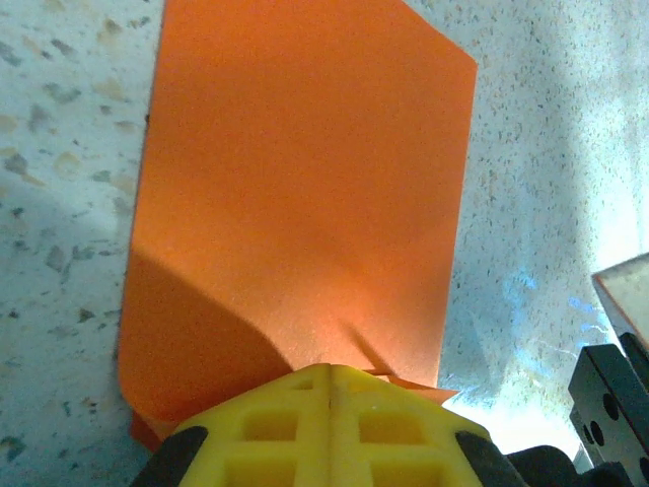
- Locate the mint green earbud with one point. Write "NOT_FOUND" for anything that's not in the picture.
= NOT_FOUND
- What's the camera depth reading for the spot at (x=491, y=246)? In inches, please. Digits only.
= 6
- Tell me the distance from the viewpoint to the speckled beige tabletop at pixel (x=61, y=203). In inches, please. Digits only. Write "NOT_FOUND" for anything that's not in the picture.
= 2
